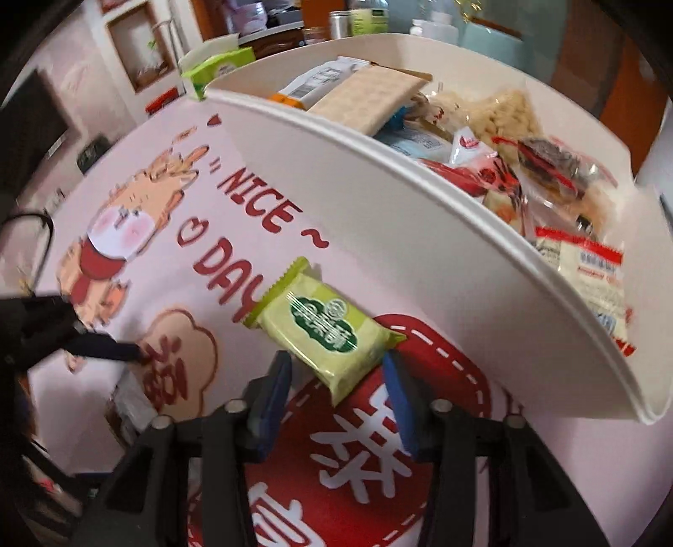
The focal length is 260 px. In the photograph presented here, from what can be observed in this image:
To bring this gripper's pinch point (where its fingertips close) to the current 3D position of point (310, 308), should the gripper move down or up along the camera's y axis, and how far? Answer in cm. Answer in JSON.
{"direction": "up", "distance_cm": 2.7}

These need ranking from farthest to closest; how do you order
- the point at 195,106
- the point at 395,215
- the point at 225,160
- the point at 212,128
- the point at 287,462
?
the point at 195,106 → the point at 212,128 → the point at 225,160 → the point at 287,462 → the point at 395,215

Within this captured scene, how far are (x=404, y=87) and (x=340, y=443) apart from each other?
224 millimetres

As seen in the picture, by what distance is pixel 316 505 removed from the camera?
9.6 centimetres

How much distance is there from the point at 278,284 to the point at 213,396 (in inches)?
2.94

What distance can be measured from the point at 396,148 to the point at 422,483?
0.196 m

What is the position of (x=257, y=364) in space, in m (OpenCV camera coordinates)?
(-0.043, 0.040, 0.131)

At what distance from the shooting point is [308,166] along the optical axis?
0.111 meters

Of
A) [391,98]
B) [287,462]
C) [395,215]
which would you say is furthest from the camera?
[391,98]

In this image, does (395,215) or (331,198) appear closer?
(395,215)

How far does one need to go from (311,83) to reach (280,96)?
0.090ft

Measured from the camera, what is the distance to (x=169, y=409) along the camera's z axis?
0.398 feet

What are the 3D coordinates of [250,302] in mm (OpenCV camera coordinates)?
(-51, 7, 147)

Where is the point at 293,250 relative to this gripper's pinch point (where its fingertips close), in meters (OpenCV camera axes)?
(-0.028, -0.061, 0.030)

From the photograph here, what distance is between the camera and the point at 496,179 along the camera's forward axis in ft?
0.329

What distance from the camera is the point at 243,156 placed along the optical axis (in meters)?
0.184

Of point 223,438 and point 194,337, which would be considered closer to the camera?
point 223,438

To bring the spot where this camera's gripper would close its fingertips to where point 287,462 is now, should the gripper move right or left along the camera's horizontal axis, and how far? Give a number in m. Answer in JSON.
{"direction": "left", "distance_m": 0.026}

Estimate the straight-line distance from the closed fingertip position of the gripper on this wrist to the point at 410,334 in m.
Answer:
0.040

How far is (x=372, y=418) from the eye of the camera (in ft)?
0.378

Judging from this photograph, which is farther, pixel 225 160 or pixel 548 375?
pixel 225 160

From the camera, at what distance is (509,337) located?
79 mm

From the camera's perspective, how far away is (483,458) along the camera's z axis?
0.321 feet

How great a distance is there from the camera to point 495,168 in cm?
10.3

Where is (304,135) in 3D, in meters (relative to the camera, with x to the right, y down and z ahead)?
(-0.013, -0.062, 0.089)

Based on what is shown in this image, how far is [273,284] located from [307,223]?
0.054m

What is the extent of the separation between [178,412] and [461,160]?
217 mm
